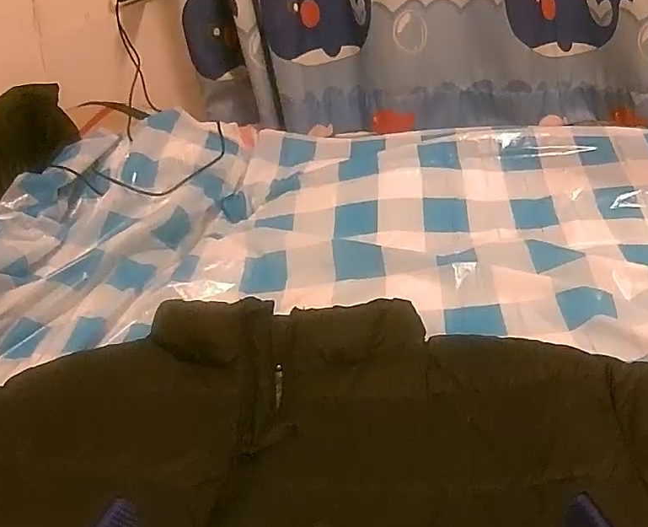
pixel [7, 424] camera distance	354 millimeters
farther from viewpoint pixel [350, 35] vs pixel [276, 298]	pixel [350, 35]
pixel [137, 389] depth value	391 millimeters
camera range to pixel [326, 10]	918 millimeters
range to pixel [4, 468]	300 millimeters
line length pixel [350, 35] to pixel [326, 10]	70 millimeters
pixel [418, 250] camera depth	590 millimeters
